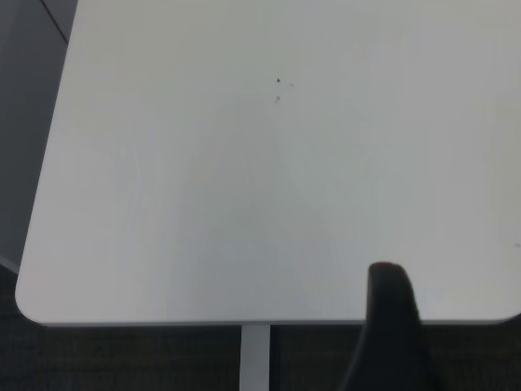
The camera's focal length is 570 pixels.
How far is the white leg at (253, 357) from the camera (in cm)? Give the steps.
True size ≈ 6.0 cm
Opposite edges: (241, 357), (269, 358)
Size in pixels = √((269 − 241)² + (358 − 357)²) = 28 px
Depth = focal length × true size / size in pixels = 570 × 6.0 / 28 = 122.1 cm
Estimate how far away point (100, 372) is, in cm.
125.3
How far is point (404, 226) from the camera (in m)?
0.482
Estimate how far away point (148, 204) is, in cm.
50.0
